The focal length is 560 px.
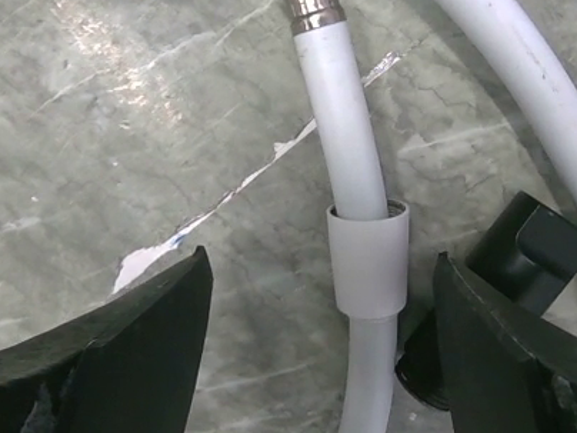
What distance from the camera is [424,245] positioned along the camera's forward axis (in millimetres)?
165

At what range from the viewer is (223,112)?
0.521 ft

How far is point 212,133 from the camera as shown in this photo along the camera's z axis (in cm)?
16.1

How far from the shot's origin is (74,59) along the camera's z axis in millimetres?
157

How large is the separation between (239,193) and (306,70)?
42 millimetres

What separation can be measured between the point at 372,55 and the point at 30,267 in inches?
4.64

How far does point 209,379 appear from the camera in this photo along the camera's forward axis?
18.1 centimetres

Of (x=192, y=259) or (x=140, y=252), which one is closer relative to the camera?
(x=192, y=259)

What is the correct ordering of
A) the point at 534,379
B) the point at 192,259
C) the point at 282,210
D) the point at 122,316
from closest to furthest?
the point at 534,379, the point at 122,316, the point at 192,259, the point at 282,210

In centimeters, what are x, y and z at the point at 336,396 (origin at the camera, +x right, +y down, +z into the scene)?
(1.5, 5.7, 18.0)

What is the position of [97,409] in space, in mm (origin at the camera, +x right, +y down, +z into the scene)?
(-28, 29, 87)

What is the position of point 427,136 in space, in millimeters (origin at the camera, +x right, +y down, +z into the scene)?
(40, -23, 157)

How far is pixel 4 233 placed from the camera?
17.2cm

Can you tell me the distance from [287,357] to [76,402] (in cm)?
10.3

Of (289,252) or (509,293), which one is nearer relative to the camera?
(509,293)

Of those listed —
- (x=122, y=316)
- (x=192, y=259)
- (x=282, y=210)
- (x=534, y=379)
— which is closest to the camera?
(x=534, y=379)

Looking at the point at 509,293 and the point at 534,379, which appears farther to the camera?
the point at 509,293

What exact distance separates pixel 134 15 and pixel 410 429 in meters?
0.151

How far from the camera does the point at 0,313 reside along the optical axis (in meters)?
0.179

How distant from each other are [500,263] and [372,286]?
3.5 centimetres

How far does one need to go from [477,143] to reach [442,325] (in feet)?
0.182

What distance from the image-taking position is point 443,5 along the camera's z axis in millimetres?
135

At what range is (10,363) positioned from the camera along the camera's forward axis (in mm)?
83
